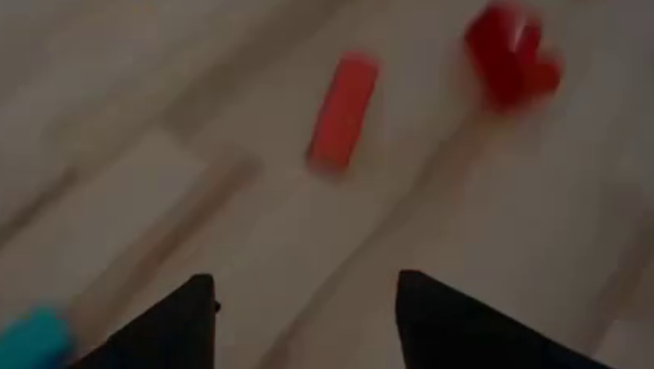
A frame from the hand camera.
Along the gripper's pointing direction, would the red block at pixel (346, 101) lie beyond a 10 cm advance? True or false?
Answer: True
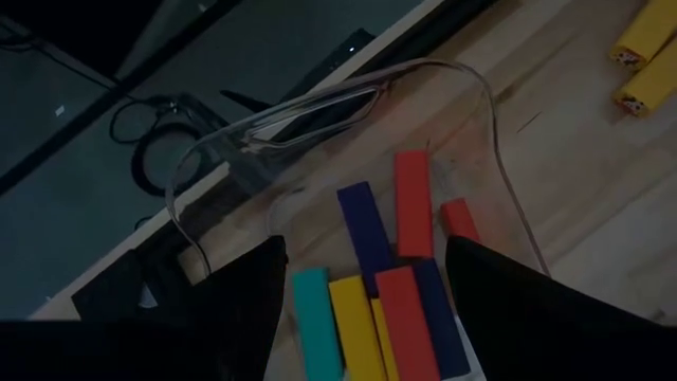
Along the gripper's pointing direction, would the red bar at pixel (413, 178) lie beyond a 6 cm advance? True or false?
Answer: True
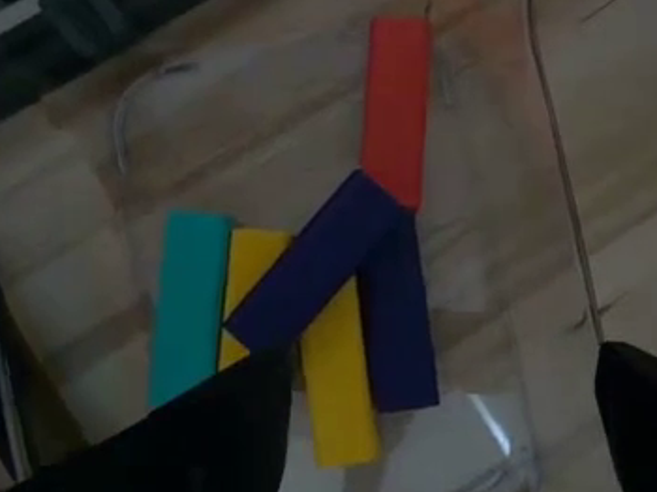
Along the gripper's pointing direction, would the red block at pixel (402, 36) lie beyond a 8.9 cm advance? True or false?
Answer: True
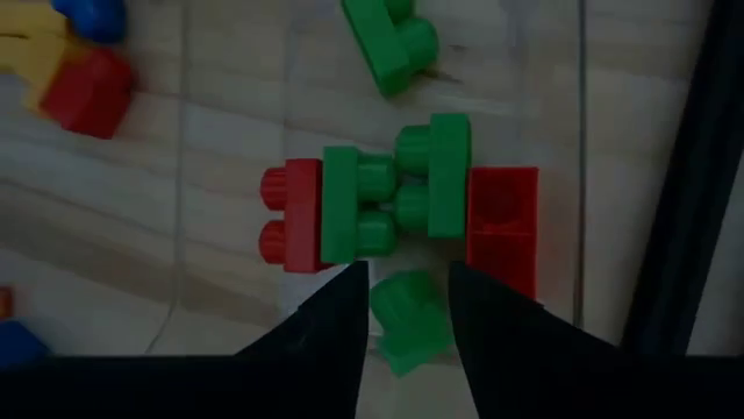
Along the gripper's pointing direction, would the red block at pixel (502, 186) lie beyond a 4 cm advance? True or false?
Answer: True
